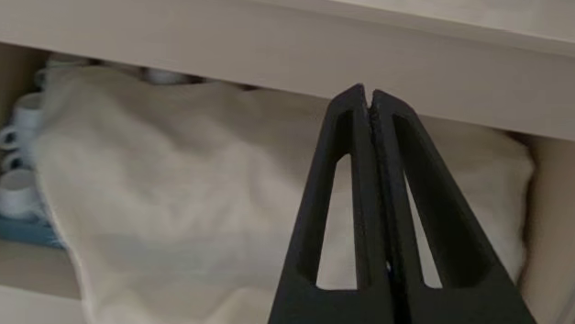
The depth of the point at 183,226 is 85.0 cm.
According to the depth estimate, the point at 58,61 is 93.4 cm from the camera.
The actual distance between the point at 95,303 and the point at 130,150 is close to 21.2 cm.
